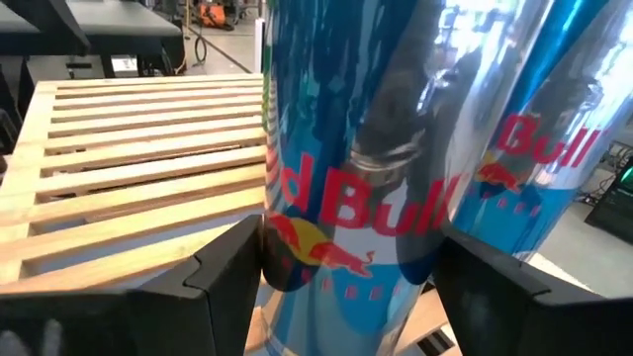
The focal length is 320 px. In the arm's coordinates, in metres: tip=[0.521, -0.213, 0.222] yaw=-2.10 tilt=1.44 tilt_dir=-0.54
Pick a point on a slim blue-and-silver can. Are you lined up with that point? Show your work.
Slim blue-and-silver can: at (341, 158)
Spot straight below the gripper: (333, 323)
Offset right in the picture ≈ -0.010 m (measured in the arm's xy plane; from this camera angle, the point appears right of the landing spot)
Offset up in the picture ≈ -0.026 m (measured in the arm's xy plane; from this camera angle, the point appears above the landing spot)
Picture right, in the arm's axes = (cos(yaw), sin(yaw)) = (cos(-2.10), sin(-2.10)) = (-0.505, -0.863)
Picture up, in the arm's axes = (-sin(yaw), cos(yaw)) = (0.863, -0.505)
Move = offset right × picture right + offset up × picture up = -0.010 × (-0.505, -0.863) + (-0.026) × (0.863, -0.505) = (-0.017, 0.022) m
New position = tip + move = (0.521, -0.213) + (-0.017, 0.022) = (0.504, -0.191) m
Distance to move = √((-0.017)² + 0.022²) = 0.028 m
Lined up (within 0.02 m)? 0.028 ≥ 0.02, so no
